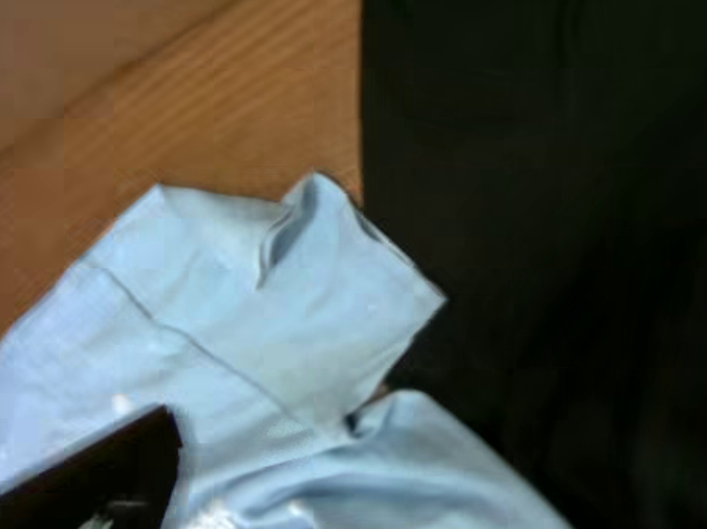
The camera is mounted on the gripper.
Holding the black garment located at (637, 124) in place, does the gripper have to shift left to align with it horizontally? -> No.
Hey, if someone wanted to slide the light blue T-shirt located at (238, 312) so it lines up with the gripper, would they push it right or left in the photo? -> Right.
Along the gripper's pointing axis, does a displacement of 40 centimetres leave the fingertips short of the plane level with the light blue T-shirt located at (238, 312)? -> No.
i'm wondering: would 40 centimetres forward take the fingertips past the black garment located at (637, 124)? -> Yes.
Up or down: where is the light blue T-shirt located at (238, 312) in the image relative to the black garment located at (637, 124)? -> Down.
